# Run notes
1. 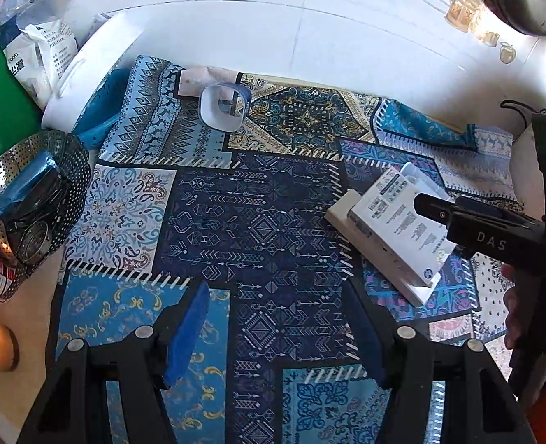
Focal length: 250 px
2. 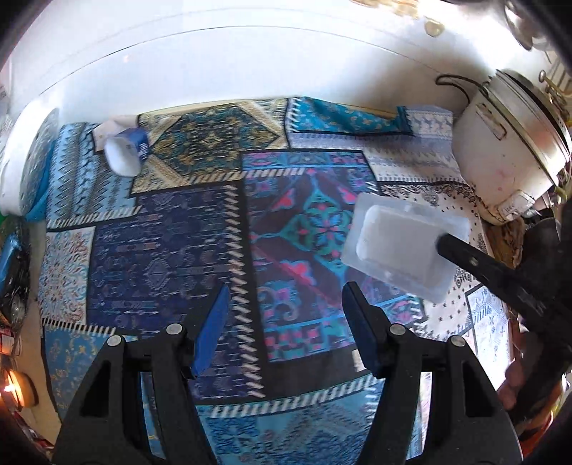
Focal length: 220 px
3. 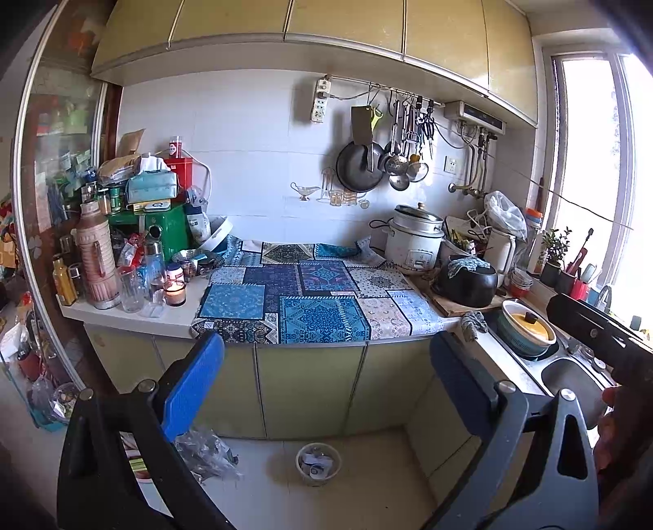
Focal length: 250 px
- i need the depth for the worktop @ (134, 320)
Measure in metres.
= 0.555
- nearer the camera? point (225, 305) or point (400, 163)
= point (225, 305)
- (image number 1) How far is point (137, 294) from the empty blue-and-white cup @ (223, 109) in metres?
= 0.264
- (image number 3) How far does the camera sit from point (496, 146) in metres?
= 1.067
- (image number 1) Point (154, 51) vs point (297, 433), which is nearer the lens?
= point (297, 433)
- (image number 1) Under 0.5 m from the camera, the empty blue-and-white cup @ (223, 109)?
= Yes.
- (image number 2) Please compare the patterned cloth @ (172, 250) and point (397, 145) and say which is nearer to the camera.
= patterned cloth @ (172, 250)
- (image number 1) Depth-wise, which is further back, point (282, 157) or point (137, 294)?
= point (282, 157)
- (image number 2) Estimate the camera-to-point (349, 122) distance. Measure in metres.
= 0.325
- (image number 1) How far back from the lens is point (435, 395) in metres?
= 0.191
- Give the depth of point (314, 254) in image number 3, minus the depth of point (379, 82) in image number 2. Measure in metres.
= 0.865
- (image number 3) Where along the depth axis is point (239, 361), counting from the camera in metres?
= 0.682
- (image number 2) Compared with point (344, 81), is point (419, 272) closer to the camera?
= Yes.
